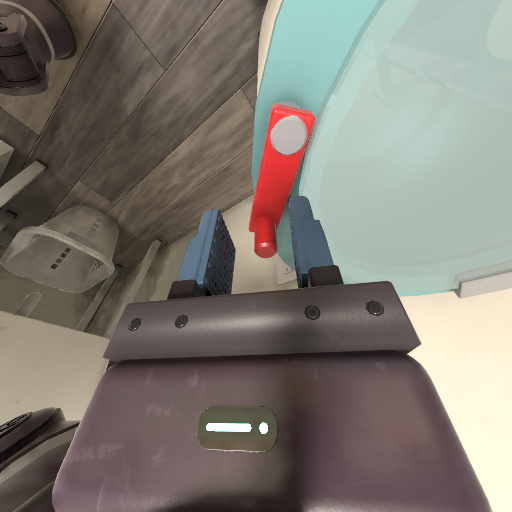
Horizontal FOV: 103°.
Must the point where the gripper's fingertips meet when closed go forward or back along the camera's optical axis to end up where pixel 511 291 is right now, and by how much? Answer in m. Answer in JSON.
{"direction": "forward", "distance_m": 0.138}

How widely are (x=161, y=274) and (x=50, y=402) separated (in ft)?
1.731

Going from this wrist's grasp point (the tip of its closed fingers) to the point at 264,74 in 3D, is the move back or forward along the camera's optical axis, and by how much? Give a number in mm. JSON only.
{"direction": "back", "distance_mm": 35}

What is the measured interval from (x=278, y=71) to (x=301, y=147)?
0.036 m

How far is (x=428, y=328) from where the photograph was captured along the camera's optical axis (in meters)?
0.296

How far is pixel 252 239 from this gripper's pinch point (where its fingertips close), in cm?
54.8

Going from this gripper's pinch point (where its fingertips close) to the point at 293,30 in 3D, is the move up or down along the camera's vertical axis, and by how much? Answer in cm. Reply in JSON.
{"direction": "up", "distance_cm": 7.6}

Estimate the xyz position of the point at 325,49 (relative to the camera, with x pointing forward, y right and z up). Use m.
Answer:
(0.089, 0.031, 0.091)

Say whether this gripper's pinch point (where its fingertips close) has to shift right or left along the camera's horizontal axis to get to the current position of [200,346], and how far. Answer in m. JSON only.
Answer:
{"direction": "left", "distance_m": 0.019}

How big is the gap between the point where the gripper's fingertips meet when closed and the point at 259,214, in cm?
0.8

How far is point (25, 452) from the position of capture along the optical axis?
4.75 inches

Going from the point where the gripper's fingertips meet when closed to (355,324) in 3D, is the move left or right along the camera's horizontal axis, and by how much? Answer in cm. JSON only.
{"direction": "right", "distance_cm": 2.6}

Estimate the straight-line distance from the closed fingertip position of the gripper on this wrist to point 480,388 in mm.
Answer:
339

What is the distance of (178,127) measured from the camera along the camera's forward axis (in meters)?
0.660

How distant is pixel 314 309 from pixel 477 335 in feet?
1.156

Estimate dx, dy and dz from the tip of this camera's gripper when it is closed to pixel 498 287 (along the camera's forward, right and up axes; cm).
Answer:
(8.2, 25.4, -5.2)

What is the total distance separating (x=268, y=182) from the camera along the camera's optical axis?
11.2 centimetres

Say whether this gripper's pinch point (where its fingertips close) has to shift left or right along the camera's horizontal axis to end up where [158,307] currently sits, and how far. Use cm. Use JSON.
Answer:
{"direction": "left", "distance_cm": 3.8}

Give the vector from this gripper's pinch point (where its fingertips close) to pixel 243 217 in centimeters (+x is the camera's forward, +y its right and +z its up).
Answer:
(66.2, -5.1, 13.3)

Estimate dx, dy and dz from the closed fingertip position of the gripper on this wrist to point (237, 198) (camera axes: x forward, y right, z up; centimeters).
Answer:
(73.7, -8.2, 23.0)
